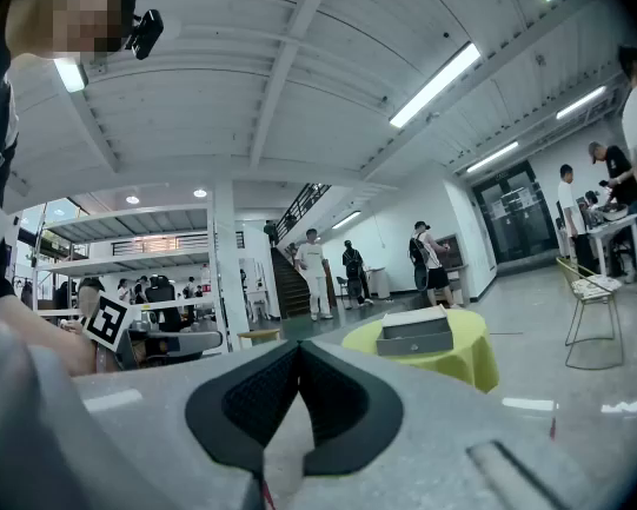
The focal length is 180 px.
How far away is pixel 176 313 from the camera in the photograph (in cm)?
201.4

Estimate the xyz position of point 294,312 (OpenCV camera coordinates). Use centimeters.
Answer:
(-57.6, 144.2, 428.7)

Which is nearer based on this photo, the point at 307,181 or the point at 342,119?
the point at 342,119

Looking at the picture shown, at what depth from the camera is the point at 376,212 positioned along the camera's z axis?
4.632 meters

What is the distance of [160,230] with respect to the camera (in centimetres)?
161.5

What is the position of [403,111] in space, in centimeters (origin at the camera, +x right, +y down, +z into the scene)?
(90.6, -147.9, 147.4)

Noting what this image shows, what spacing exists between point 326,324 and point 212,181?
279.5cm

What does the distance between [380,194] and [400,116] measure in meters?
2.967

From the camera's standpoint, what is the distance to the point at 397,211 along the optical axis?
4042mm

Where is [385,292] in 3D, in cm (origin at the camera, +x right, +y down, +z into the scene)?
(162.0, 90.3, 414.2)

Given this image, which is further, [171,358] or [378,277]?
[378,277]

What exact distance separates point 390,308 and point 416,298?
0.705m

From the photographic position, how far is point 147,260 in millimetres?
1209

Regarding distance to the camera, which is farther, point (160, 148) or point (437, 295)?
point (437, 295)

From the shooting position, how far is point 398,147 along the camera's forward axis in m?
2.444

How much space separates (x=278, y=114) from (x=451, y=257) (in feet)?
11.956

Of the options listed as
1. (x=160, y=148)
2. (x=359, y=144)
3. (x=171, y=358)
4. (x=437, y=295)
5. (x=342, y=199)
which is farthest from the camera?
(x=342, y=199)

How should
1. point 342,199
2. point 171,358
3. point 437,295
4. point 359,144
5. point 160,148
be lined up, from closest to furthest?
point 171,358
point 160,148
point 359,144
point 437,295
point 342,199

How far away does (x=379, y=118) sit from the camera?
2.023 metres

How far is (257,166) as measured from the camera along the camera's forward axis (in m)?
2.306

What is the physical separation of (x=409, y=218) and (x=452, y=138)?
1.860 m

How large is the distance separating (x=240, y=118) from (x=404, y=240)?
153.97 inches

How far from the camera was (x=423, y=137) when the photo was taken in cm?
246.3
